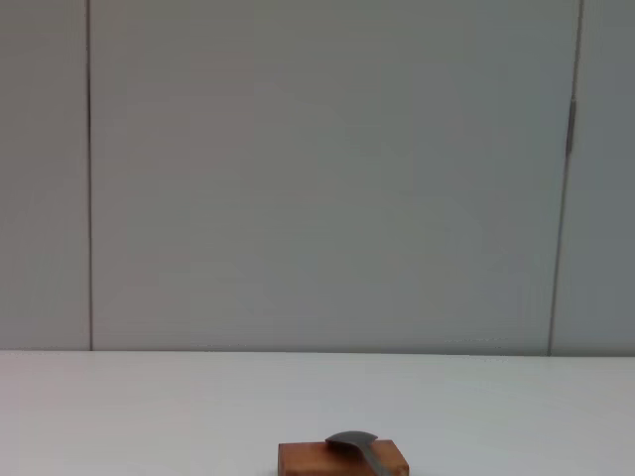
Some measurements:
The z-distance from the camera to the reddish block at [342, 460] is 29.5cm.
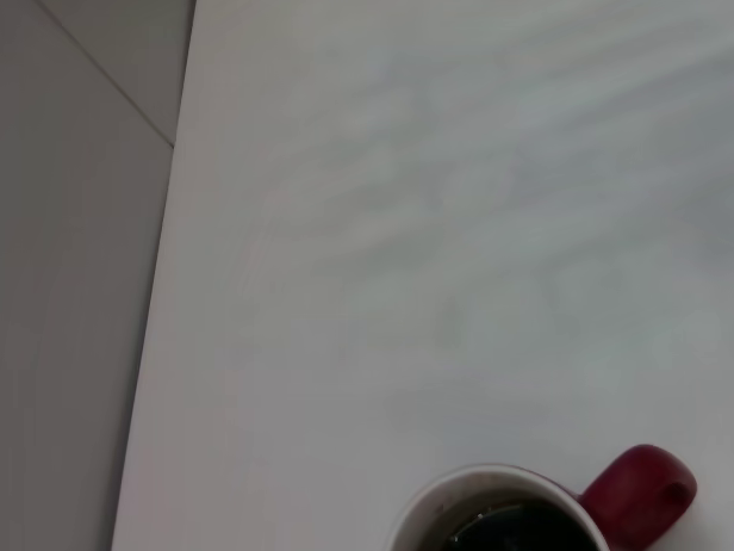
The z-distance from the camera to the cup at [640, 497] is 24.1cm.
